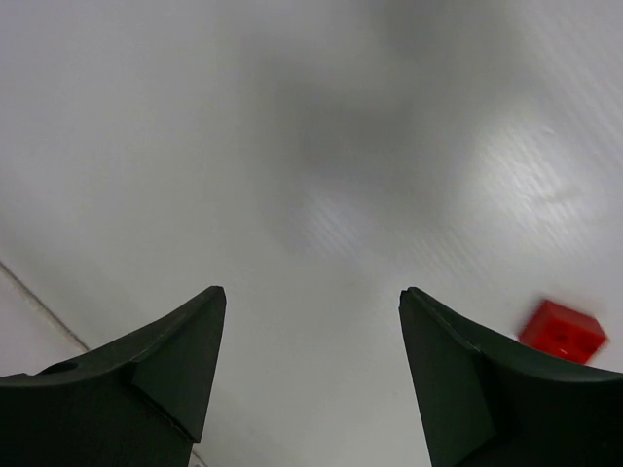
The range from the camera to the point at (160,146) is two hundred fifty-six millimetres.
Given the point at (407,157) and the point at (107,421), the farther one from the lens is the point at (407,157).
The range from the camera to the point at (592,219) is two hundred millimetres.
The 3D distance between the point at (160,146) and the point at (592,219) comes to two hundred sixty-two millimetres.
